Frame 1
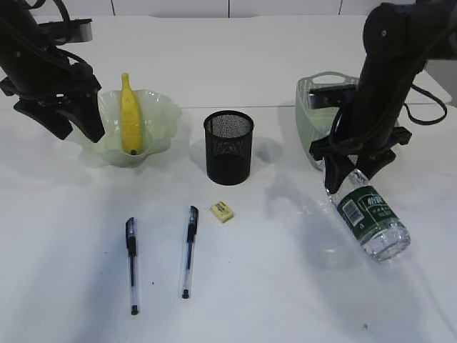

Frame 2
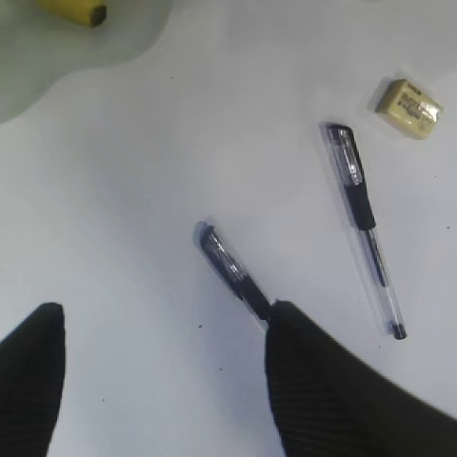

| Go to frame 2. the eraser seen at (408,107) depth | 27.4 centimetres |
